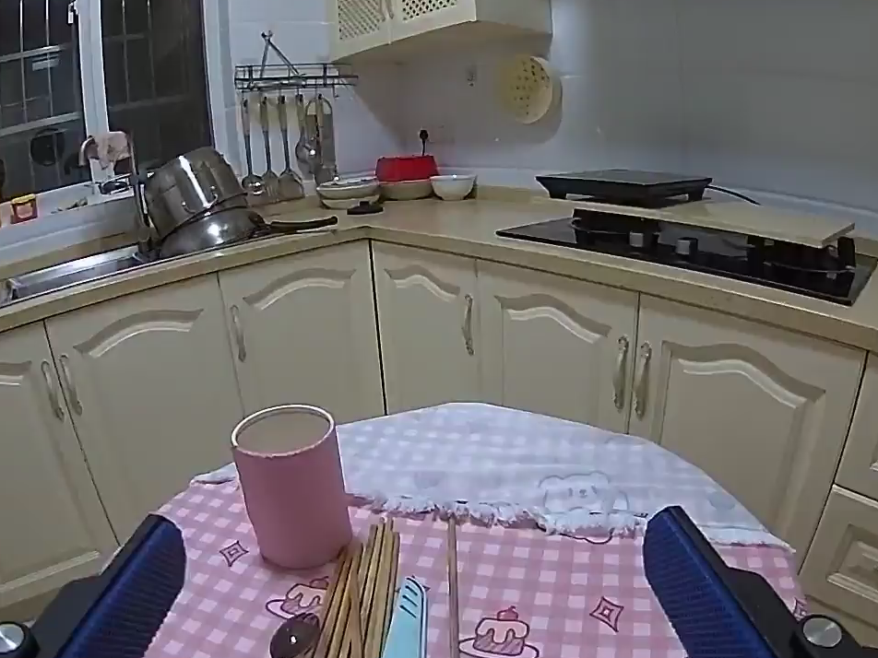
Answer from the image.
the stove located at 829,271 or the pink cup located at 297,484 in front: pink cup
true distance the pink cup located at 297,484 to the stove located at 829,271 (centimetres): 98.7
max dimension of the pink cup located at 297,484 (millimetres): 133
